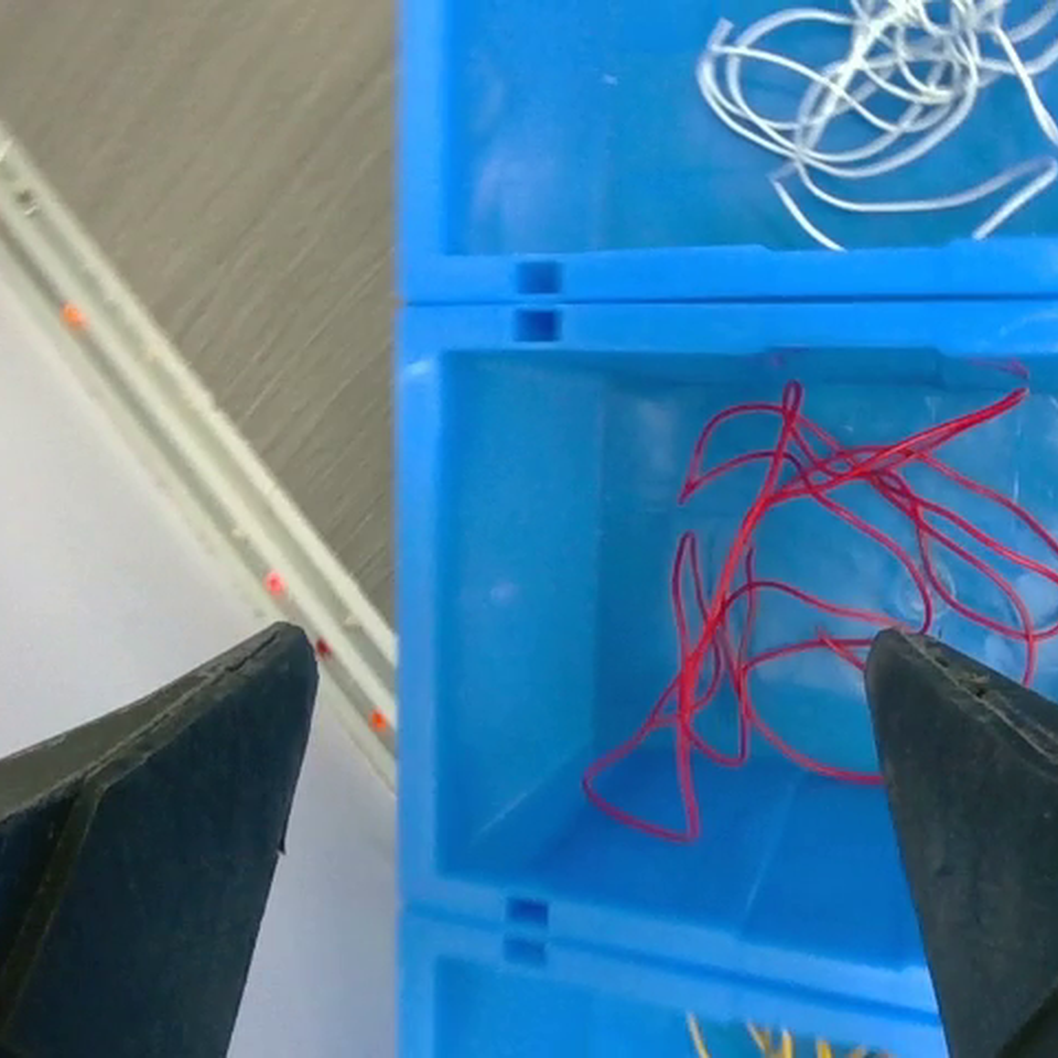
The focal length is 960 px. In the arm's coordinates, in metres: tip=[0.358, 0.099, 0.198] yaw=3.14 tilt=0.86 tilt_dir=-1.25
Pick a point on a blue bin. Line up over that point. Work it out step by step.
Blue bin: pixel (587, 197)
Where the gripper would land: (795, 552)
Error right in the image ≈ -0.064 m
Error up in the image ≈ 0.114 m
Image right, in the arm's axes = (cos(yaw), sin(yaw)) = (cos(3.14), sin(3.14)) = (-1.000, 0.002)
Image up, in the arm's axes = (-sin(yaw), cos(yaw)) = (-0.002, -1.000)
Move = error right × image right + error up × image up = -0.064 × (-1.000, 0.002) + 0.114 × (-0.002, -1.000) = (0.064, -0.114) m
New position = tip + move = (0.358, 0.099) + (0.064, -0.114) = (0.422, -0.015) m
Distance to move = √(0.064² + (-0.114)²) = 0.131 m
Already lined up (within 0.02 m)? 0.131 ≥ 0.02, so no
